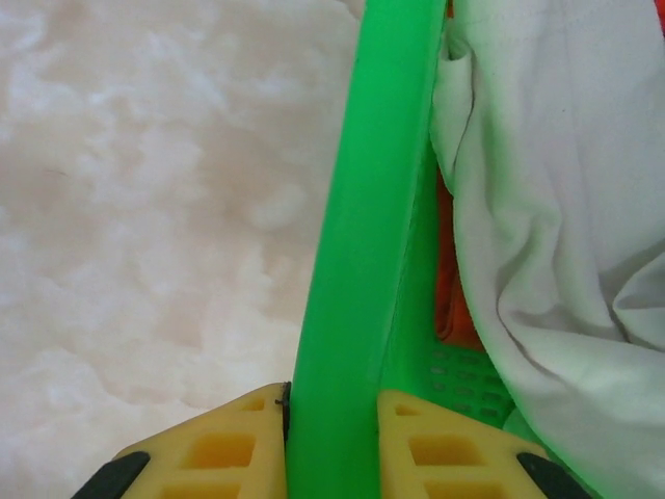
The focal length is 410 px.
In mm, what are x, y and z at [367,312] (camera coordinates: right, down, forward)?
(7, 11, 80)

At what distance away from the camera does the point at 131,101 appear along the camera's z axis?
0.187 meters

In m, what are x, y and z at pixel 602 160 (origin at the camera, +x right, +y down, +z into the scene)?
(0.105, -0.036, 0.158)

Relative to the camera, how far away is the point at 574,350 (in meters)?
0.152

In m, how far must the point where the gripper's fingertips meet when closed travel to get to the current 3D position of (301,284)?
0.088

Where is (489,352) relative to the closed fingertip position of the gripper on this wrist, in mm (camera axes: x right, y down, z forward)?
(58, 2, 60)

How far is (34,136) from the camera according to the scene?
185 millimetres

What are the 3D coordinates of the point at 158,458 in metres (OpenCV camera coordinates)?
(-0.027, 0.032, 0.062)

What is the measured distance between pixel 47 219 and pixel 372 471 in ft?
0.591

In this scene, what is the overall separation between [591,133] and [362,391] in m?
0.142

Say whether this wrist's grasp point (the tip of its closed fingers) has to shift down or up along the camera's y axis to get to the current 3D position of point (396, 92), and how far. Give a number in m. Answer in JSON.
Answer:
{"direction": "up", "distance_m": 0.069}

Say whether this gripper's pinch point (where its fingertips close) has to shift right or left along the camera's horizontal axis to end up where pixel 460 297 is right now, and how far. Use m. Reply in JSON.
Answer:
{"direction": "right", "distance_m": 0.050}

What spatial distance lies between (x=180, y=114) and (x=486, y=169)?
0.445 ft

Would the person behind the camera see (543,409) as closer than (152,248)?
Yes

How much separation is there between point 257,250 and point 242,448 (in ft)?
0.386

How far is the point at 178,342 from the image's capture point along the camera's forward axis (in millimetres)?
175

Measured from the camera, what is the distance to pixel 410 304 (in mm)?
164

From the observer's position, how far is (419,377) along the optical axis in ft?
0.543

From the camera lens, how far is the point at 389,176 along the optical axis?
8.2 cm

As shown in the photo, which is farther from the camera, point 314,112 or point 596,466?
point 314,112

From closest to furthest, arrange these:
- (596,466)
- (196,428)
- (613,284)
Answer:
(196,428)
(596,466)
(613,284)

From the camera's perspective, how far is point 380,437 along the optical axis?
0.072 meters

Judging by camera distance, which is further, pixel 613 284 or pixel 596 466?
pixel 613 284

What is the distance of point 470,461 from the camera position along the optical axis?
69mm

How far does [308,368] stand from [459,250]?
0.300 feet

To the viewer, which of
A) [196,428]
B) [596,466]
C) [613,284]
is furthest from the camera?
[613,284]
